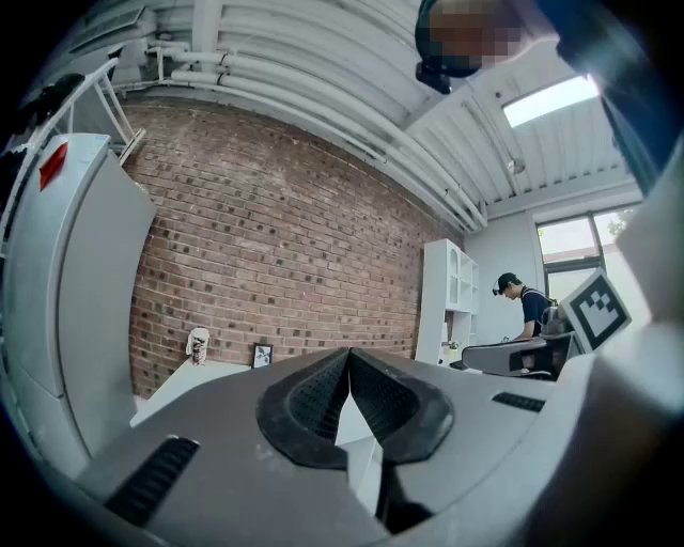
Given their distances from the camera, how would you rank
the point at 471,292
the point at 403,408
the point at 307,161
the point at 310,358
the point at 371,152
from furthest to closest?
the point at 471,292, the point at 371,152, the point at 307,161, the point at 310,358, the point at 403,408

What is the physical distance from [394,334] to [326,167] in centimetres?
151.6

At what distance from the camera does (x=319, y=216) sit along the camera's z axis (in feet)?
3.564

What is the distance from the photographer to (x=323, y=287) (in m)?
1.048

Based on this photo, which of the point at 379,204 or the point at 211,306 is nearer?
the point at 211,306

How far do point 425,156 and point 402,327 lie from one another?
1.569 metres

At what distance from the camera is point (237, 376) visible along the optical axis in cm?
6.3

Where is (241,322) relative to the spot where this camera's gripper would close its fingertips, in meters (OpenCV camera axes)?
(-0.589, 0.230, 0.671)

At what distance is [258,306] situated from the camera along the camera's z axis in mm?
838

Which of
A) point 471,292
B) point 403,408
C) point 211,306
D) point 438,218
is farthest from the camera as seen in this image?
point 438,218

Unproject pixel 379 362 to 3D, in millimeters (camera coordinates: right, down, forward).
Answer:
(19, 53, 85)

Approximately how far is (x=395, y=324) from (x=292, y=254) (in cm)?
102.1

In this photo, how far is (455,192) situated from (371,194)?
1043mm

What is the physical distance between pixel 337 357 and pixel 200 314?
0.982m

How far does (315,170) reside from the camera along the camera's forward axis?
3.638ft

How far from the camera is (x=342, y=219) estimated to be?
1.178m

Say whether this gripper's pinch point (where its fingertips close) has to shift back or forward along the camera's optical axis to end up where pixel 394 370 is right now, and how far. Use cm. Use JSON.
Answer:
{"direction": "back", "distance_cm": 3.6}

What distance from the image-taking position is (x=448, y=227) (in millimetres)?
2067

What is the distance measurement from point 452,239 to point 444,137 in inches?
54.21

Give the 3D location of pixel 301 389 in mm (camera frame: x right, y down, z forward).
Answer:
(-20, 54, 62)

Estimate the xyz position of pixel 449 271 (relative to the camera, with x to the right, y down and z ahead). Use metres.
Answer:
(0.928, 0.008, 1.310)

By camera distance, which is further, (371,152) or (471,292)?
(471,292)

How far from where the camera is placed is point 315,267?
1.037m

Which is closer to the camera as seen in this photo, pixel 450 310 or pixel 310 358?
pixel 310 358

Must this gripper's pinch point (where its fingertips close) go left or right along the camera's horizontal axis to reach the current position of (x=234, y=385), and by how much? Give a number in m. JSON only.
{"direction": "left", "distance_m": 0.059}

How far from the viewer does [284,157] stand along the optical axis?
99.4cm

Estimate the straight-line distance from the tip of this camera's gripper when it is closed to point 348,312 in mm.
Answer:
1041
